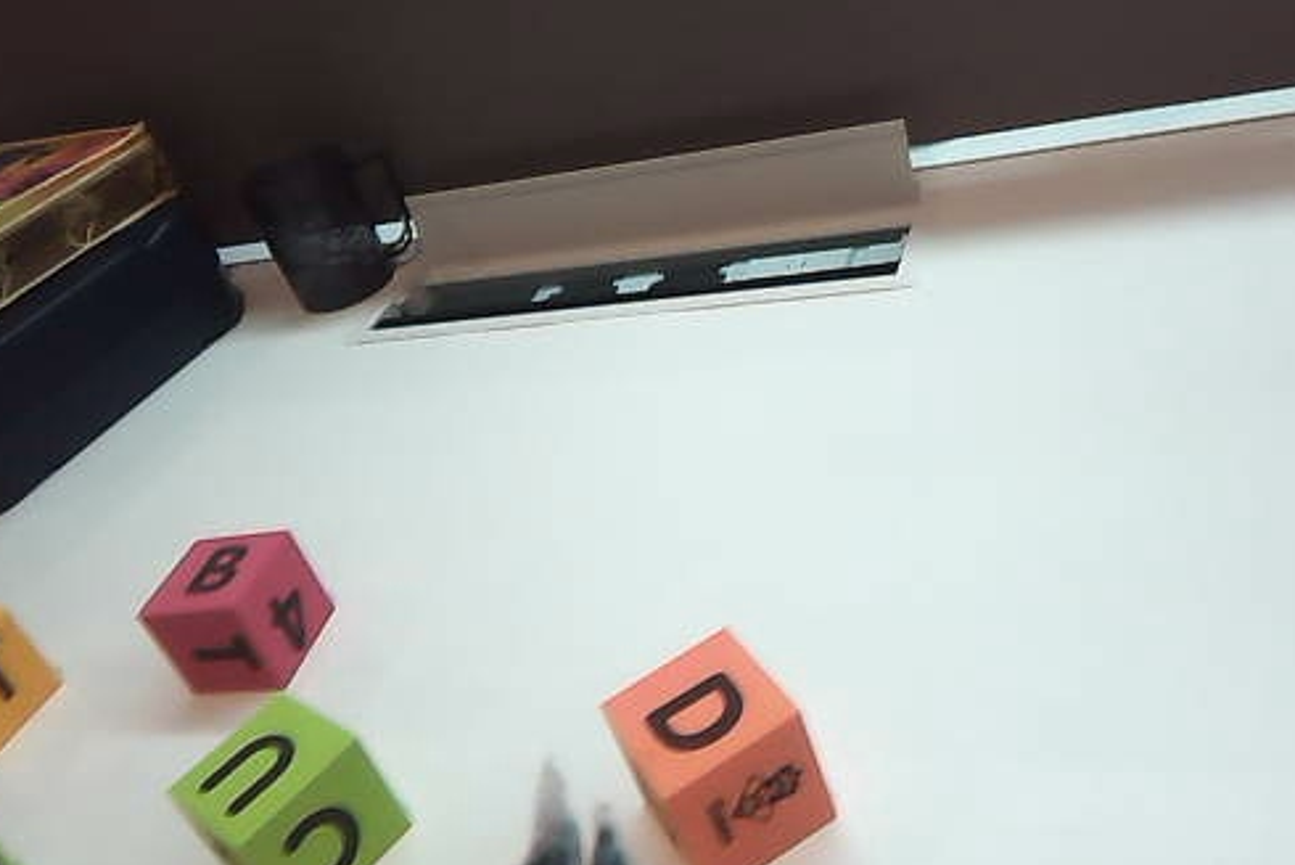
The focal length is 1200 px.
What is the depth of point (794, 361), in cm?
64.4
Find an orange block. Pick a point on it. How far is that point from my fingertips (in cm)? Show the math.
Where the fingertips would meet: at (582, 855), depth ≈ 9.6 cm
Orange block: at (720, 760), depth ≈ 36.5 cm
Ahead = object depth - fingertip depth = 36.5 - 9.6 = 26.9 cm
Right of the fingertips ≈ 1.7 cm
Down from the fingertips ≈ 7.6 cm
Distance = √(ahead² + right² + down²) = √(26.9² + 1.7² + 7.6²) = 28.0 cm
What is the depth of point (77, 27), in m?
0.905
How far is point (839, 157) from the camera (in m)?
0.756
